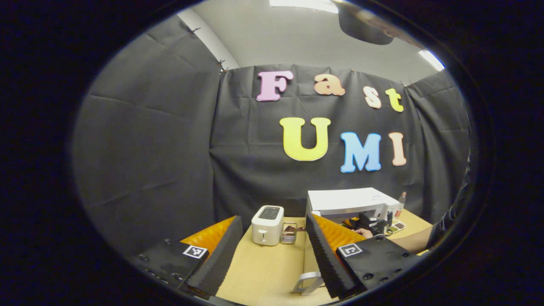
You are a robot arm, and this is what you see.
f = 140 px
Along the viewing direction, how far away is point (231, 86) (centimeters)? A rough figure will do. Close to 95 centimeters.
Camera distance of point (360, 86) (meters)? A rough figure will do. The camera is 0.83 meters from point (360, 86).
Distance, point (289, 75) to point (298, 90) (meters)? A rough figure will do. They're about 0.20 meters apart.
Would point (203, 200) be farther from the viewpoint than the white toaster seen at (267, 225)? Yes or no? Yes.
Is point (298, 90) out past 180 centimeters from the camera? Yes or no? No.
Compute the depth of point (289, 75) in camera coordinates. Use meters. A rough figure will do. Estimated at 0.94 meters.
